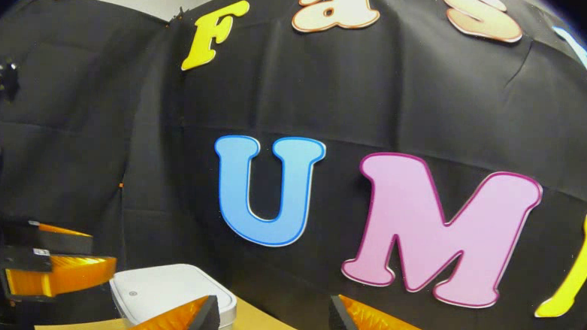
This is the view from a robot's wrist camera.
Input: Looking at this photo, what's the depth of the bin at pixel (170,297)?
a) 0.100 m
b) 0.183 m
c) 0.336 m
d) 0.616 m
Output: c
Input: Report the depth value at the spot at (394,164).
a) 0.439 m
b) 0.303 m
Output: a
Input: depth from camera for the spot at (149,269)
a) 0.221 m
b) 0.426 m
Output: b
